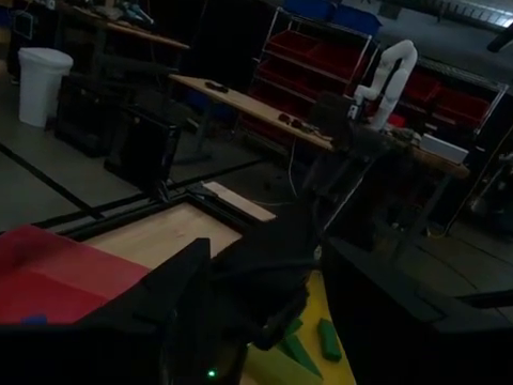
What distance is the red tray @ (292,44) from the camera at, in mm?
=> 3912 millimetres
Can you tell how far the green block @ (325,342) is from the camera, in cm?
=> 53.4 centimetres
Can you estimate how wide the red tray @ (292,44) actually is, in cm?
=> 30.9 centimetres
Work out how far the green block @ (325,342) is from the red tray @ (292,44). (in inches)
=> 154.6 inches
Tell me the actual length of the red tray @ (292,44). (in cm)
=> 47.5 centimetres
